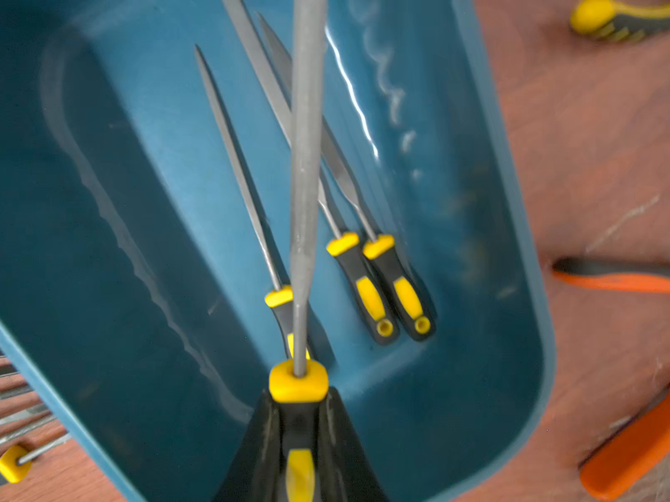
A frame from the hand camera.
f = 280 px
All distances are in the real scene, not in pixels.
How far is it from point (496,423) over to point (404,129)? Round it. 5 inches.
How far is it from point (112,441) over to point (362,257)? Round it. 5 inches.
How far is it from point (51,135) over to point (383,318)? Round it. 7 inches.
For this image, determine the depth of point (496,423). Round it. 5 inches.
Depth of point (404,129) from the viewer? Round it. 5 inches.
